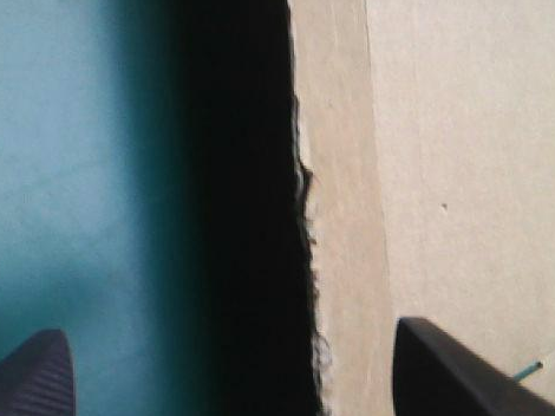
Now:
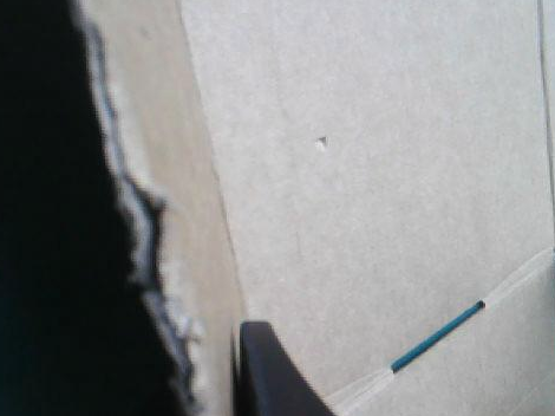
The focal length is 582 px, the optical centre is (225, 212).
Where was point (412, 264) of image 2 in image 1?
[496, 315]
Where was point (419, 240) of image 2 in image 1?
[501, 298]
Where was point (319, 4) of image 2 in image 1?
[448, 113]
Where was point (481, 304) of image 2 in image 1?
[539, 364]
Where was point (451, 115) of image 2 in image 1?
[523, 208]
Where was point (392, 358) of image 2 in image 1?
hidden
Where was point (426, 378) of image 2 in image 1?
out of view
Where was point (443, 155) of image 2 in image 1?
[518, 237]
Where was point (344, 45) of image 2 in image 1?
[460, 143]
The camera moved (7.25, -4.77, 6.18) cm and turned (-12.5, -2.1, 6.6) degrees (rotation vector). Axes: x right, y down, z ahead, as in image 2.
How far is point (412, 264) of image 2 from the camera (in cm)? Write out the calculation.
In image 1: (496, 315)
Lens distortion: small
With the camera's turn undone = (496, 315) rotated by (12.5, 2.1, -6.6) degrees = (523, 155)
Disparity in x = 523 - 412 = 111 px
Pixels from centre = 523 - 225 = 298 px
Depth = (focal length * move right - pixels from centre * move ahead) / disparity = (582 * 7.25 - 298 * 6.18) / 111 = (4219.5 - 1841.64) / 111 = 2377.86 / 111 = 21.4 cm
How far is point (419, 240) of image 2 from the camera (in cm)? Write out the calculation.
In image 1: (501, 298)
Lens distortion: small
With the camera's turn undone = (501, 298) rotated by (12.5, 2.1, -6.6) degrees = (528, 137)
Disparity in x = 528 - 419 = 109 px
Pixels from centre = 528 - 225 = 303 px
Depth = (focal length * move right - pixels from centre * move ahead) / disparity = (582 * 7.25 - 303 * 6.18) / 109 = (4219.5 - 1872.54) / 109 = 2346.96 / 109 = 21.5 cm
